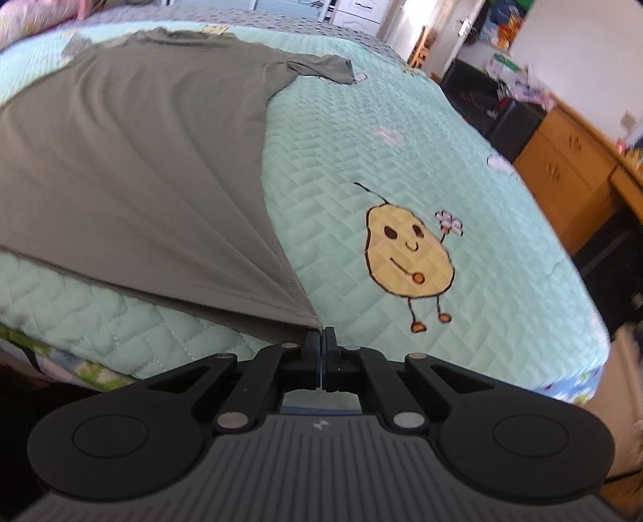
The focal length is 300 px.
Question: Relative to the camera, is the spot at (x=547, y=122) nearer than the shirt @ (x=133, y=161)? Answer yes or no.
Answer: No

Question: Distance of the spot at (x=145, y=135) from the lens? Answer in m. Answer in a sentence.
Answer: In this image, the depth of the spot at (x=145, y=135) is roughly 0.196 m.

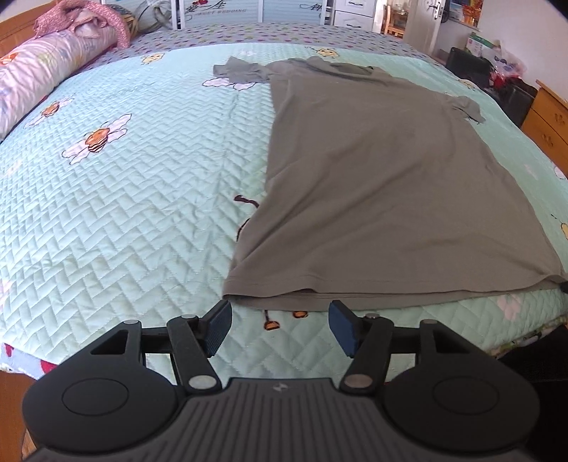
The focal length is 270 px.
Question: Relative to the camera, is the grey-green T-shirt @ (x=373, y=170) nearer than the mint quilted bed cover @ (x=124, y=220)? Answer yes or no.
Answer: No

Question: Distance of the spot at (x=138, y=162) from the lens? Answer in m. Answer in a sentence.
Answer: In this image, the depth of the spot at (x=138, y=162) is roughly 0.307 m.

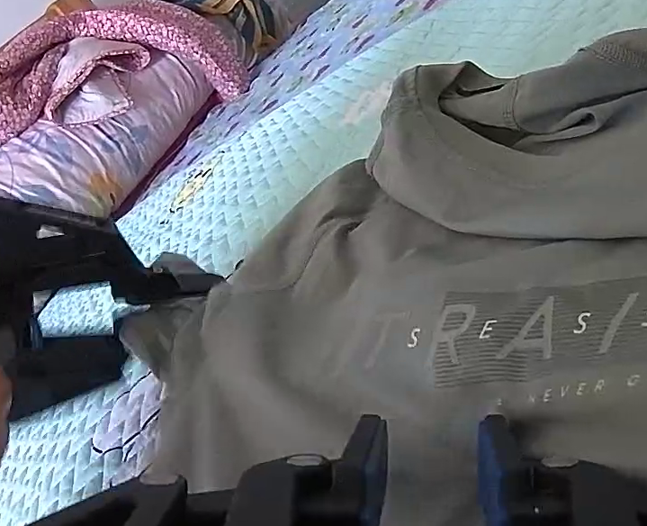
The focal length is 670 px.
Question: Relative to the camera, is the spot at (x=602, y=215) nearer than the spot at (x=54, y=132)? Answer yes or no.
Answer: Yes

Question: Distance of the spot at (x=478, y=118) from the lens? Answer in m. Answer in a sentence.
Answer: In this image, the depth of the spot at (x=478, y=118) is roughly 0.216 m.

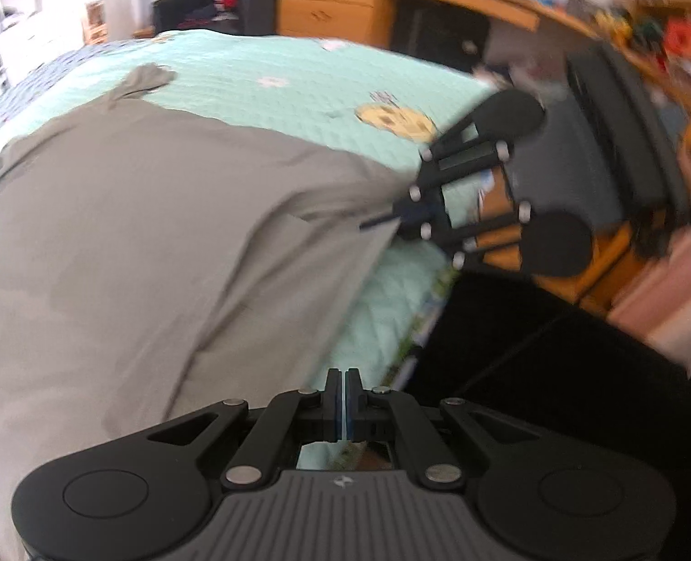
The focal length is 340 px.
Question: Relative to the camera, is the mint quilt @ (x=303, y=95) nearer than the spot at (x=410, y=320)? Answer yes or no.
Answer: No

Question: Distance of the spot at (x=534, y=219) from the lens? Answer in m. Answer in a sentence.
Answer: In this image, the depth of the spot at (x=534, y=219) is roughly 0.168 m.

